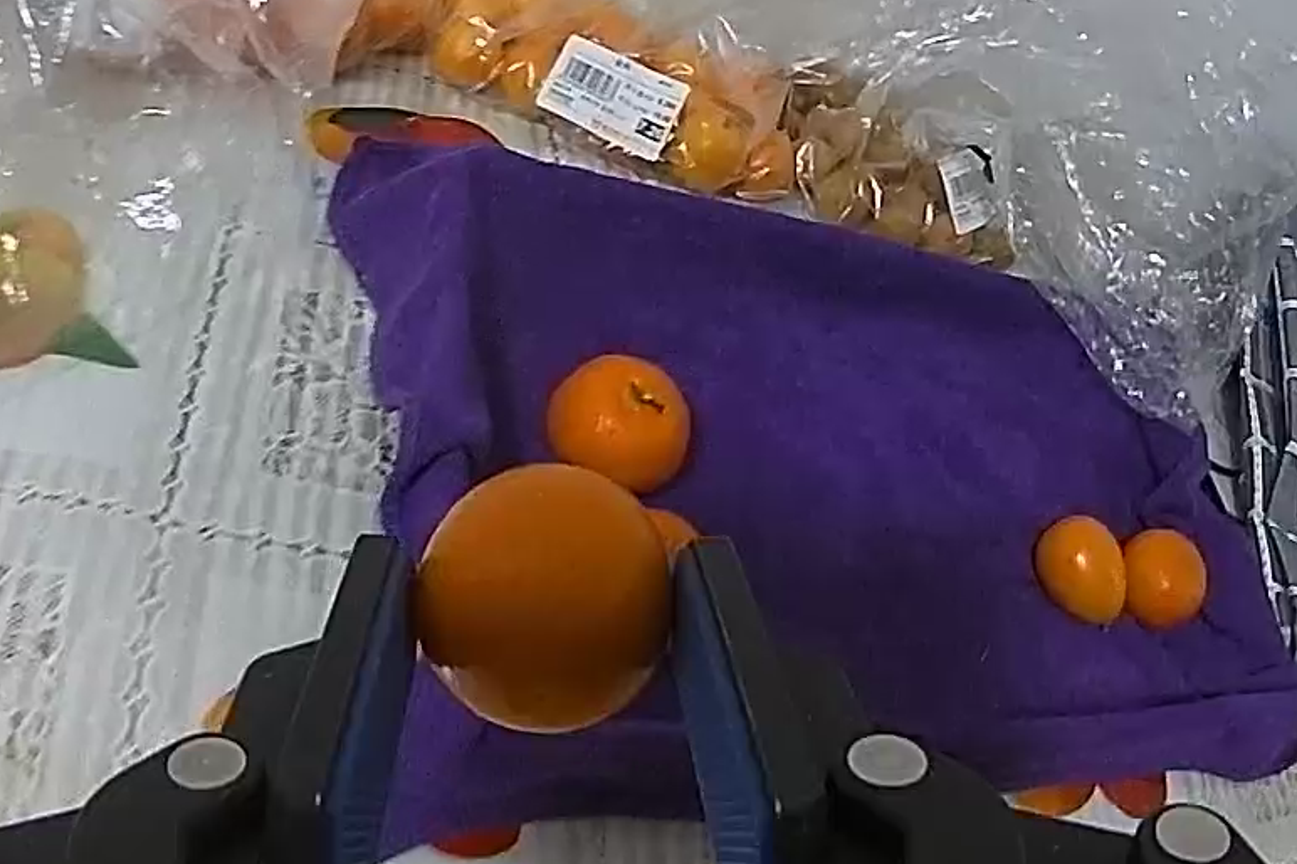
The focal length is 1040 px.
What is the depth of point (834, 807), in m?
0.071
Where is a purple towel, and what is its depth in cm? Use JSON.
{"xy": [897, 416], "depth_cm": 38.0}
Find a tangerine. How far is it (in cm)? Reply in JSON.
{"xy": [543, 582], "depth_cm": 10.9}
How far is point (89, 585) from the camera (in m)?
0.243
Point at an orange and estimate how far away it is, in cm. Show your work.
Location: (619, 416)
Opposite edges: (556, 387), (688, 450)
Size in pixels = sqrt((688 - 556)^2 + (450 - 387)^2) = 146 px
Real size: about 4.3 cm
Distance = focal length * real size / size in pixels = 1040 * 4.3 / 146 = 30.6 cm
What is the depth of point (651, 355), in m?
0.361
